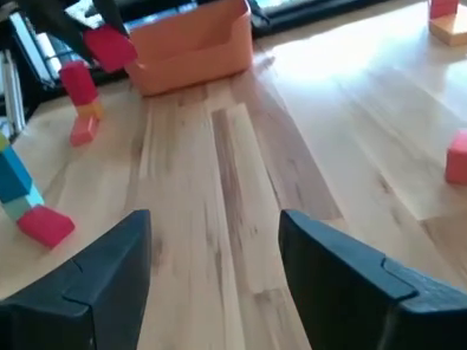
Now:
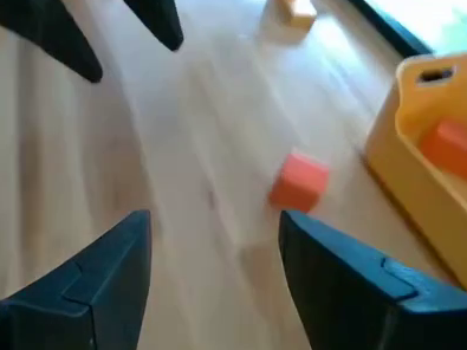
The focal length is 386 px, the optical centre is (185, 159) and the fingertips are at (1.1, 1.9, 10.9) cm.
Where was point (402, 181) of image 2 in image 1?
out of view
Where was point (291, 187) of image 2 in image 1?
[462, 158]
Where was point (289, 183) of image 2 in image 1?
[460, 155]
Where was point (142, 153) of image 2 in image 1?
[315, 163]
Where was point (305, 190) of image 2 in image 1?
out of view
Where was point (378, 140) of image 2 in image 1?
out of view
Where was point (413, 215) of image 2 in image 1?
out of view
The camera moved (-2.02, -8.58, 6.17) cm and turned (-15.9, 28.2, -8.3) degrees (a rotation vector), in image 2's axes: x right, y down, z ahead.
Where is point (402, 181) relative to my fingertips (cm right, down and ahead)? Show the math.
Same point in image 1: out of view, so can't triangulate
Depth ≈ 28.3 cm
Right of the camera = (x − centre x) × depth / focal length = (402 − 185) × 28.3 / 386 = 15.9 cm
Down from the camera = (y − centre y) × depth / focal length = (181 − 159) × 28.3 / 386 = 1.6 cm
Offset = (right, down, depth) − fingertips = (15.9, 1.6, 28.3) − (1.1, 1.9, 10.9) = (14.8, -0.3, 17.4) cm
Between the fingers? no
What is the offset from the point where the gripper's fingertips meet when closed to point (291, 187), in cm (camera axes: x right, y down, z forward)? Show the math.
Same point in image 1: (462, 158)
Lens distortion: small
Corrected for the turn = (462, 158) rotated by (15.9, -28.2, 8.3) degrees = (244, 78)
Shift in y = 78 − 187 = -109 px
Pixels from centre = 78 − 159 = -81 px
Depth = (focal length × move down − pixels from centre × move ahead) / shift = (386 × (-8.58) − (-81) × 6.17) / (-109) = (-3311.88 − (-499.77)) / (-109) = -2812.11 / (-109) = 25.8 cm
Right of the camera = (x − centre x) × depth / focal length = (291 − 185) × 25.8 / 386 = 7.1 cm
Down from the camera = (y − centre y) × depth / focal length = (187 − 159) × 25.8 / 386 = 1.9 cm
Offset = (right, down, depth) − fingertips = (7.1, 1.9, 25.8) − (1.1, 1.9, 10.9) = (6.0, 0.0, 14.9) cm
Between the fingers? no
